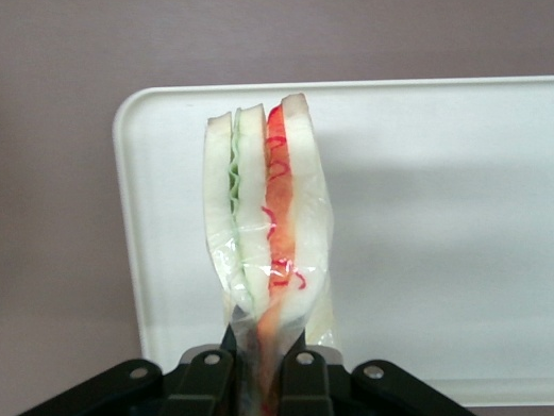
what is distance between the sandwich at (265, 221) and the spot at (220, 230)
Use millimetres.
17 mm

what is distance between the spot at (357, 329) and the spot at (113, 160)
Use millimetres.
235 mm

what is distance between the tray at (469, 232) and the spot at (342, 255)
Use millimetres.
100 mm

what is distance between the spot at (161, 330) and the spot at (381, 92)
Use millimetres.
260 mm

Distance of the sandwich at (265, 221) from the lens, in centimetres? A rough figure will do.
15 cm

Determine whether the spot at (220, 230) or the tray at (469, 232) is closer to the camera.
the spot at (220, 230)

